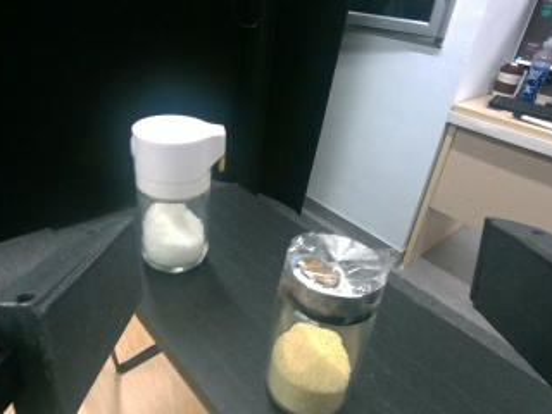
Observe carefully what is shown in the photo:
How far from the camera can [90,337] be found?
0.235 ft

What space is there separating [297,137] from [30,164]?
0.969m

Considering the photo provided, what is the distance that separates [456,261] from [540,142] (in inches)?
33.10

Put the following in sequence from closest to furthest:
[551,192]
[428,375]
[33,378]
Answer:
[33,378] → [428,375] → [551,192]

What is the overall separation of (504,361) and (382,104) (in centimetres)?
144.6

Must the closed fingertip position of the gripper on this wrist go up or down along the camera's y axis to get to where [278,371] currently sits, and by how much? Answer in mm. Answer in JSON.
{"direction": "down", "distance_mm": 89}

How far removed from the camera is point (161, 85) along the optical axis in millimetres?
1289

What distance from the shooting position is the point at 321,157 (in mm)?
1939

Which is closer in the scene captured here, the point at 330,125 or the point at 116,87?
the point at 116,87

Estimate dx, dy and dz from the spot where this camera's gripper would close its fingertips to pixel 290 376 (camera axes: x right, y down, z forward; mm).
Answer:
(1, 89, 99)

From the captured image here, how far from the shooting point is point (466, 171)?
143.1 cm

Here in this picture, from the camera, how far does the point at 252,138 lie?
1617 mm

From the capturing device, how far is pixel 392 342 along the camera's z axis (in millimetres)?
284

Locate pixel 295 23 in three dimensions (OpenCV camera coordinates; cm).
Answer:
(7.4, -68.5, 139.8)

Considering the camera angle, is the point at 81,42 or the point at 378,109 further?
the point at 378,109

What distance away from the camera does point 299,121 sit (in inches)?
61.05

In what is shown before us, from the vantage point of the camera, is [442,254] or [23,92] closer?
[23,92]

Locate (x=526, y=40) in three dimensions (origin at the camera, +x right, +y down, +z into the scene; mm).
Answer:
(1006, -668, 1506)

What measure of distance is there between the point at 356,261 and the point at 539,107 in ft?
5.085

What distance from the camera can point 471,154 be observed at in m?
1.396

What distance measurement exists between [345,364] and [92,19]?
120.4 centimetres

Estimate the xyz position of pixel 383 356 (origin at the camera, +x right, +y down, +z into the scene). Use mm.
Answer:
(78, 108, 272)

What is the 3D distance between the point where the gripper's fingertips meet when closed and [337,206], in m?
1.874

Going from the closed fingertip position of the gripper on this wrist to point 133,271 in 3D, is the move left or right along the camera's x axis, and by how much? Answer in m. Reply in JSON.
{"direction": "left", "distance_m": 0.042}

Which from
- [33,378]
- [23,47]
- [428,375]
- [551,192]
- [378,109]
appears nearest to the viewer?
[33,378]

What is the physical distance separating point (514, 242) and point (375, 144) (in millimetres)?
1662

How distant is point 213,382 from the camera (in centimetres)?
24.1
